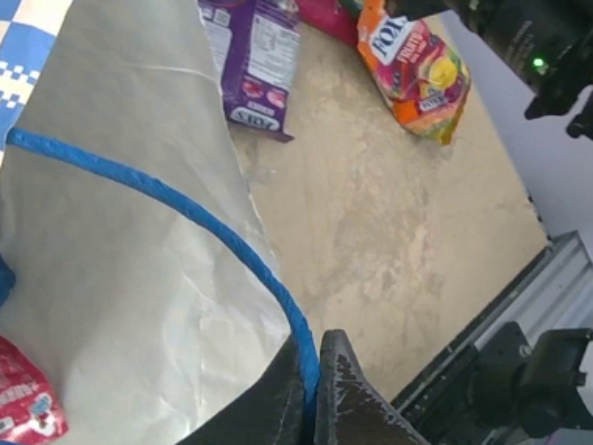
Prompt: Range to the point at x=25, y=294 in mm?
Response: 401

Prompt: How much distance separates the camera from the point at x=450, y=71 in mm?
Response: 663

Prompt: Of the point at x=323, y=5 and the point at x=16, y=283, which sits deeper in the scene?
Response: point at x=323, y=5

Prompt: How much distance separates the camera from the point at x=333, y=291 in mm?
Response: 560

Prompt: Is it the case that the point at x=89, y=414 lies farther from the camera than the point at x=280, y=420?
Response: yes

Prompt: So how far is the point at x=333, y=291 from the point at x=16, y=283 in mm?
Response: 265

